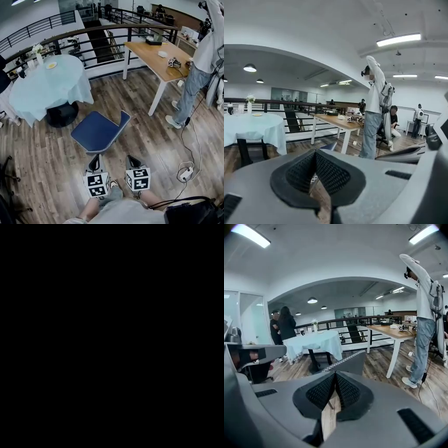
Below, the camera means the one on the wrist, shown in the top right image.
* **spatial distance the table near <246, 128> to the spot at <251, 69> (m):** 3.12
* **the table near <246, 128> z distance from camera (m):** 0.36
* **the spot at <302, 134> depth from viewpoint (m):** 1.98
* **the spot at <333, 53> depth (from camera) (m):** 2.27
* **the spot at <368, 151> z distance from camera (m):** 1.17
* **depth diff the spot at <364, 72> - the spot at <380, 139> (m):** -1.32
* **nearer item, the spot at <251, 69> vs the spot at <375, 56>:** spot at <251, 69>
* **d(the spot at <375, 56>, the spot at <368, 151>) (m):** 4.18
